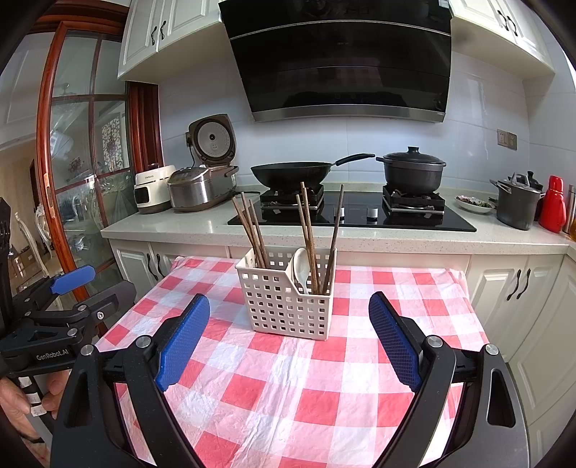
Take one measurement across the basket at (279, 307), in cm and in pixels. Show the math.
True size ~ 16.0 cm
Edge pixels: (279, 334), (287, 247)
Size in pixels = sqrt((287 - 279)**2 + (334 - 247)**2) = 87 px
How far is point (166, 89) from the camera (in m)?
1.05
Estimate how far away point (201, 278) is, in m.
0.59
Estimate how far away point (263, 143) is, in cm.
108.9
